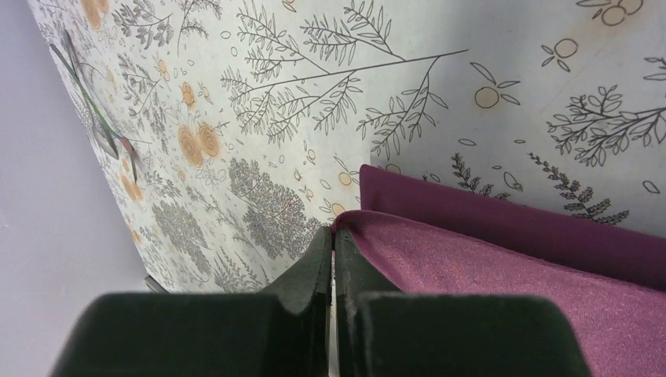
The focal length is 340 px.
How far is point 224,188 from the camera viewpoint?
0.296 metres

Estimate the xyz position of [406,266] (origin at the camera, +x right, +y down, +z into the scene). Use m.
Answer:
(0.032, 0.034, 0.157)

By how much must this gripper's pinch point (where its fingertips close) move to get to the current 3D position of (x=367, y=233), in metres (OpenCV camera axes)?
(0.015, 0.001, 0.012)

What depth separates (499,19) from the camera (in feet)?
0.364

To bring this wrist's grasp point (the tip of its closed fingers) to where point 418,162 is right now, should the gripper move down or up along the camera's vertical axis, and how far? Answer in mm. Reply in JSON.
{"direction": "up", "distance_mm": 32}

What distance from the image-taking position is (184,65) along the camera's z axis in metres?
0.256

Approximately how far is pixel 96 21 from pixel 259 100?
252mm

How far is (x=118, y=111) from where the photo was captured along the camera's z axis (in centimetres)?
40.1

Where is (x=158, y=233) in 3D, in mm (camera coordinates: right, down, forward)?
(-267, 62, 507)

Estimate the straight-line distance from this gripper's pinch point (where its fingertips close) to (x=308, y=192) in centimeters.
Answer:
7.4

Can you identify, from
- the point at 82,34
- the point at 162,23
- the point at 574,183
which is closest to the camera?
the point at 574,183

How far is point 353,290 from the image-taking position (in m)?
0.078

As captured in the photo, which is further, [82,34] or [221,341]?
[82,34]

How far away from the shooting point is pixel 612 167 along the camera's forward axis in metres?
0.107

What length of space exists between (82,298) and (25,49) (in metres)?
0.447

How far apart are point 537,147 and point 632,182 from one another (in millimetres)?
29

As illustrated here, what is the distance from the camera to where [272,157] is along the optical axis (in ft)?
0.752

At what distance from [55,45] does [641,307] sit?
61.2 centimetres

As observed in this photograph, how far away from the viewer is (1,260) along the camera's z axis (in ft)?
1.802

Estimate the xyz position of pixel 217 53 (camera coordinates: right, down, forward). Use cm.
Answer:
(-7.8, -9.2, 22.2)

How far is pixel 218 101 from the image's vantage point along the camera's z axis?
245 mm

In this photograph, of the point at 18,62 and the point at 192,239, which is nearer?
the point at 192,239

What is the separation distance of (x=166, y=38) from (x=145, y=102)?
0.331 ft

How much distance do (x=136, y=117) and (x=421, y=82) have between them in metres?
0.346

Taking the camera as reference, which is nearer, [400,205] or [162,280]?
[400,205]

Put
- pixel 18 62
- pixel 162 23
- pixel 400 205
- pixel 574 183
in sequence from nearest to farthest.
pixel 574 183 → pixel 400 205 → pixel 162 23 → pixel 18 62

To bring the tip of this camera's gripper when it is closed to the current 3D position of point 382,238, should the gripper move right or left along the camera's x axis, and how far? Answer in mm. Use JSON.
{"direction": "right", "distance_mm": 22}
